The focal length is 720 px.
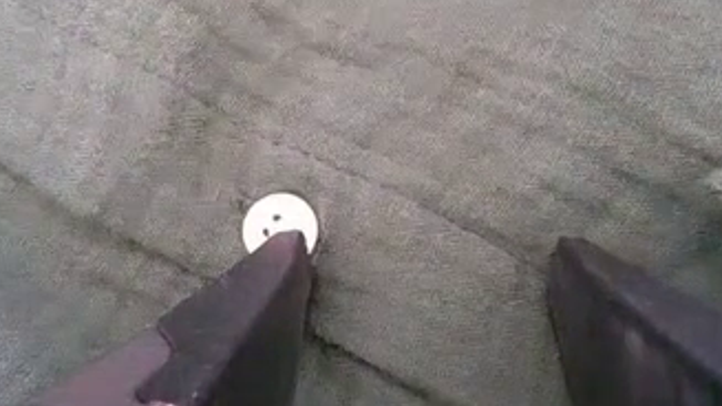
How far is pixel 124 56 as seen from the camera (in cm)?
10.8

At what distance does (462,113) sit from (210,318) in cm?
4.9

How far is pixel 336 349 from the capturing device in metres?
0.105

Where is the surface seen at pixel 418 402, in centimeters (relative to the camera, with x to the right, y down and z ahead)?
(0.8, 2.8, 10.5)

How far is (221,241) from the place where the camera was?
10.8cm

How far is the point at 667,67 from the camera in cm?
10.4

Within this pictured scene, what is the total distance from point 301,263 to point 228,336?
28mm

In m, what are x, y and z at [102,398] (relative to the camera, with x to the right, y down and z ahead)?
(-0.022, 0.016, 0.060)

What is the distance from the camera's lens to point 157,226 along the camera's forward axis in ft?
0.350

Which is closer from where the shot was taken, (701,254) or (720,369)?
(720,369)

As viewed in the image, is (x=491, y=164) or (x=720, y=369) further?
(x=491, y=164)

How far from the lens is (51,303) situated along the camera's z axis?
0.108 m

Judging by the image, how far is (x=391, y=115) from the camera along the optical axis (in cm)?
10.6

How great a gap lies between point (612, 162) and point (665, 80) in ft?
0.047

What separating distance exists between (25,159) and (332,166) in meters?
0.047

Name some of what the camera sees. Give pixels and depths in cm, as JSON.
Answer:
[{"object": "white button", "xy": [281, 219], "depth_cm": 10.5}]

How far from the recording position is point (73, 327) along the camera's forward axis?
4.23 inches
